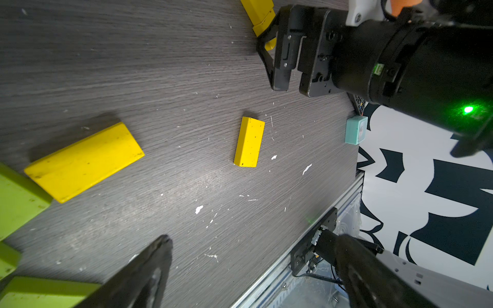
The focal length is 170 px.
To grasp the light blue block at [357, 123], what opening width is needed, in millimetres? 51 mm
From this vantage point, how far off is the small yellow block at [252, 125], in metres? 0.225 m
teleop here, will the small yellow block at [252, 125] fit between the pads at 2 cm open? No
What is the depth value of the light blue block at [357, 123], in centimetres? 42.6 cm
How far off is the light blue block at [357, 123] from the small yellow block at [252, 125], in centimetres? 33.0 cm
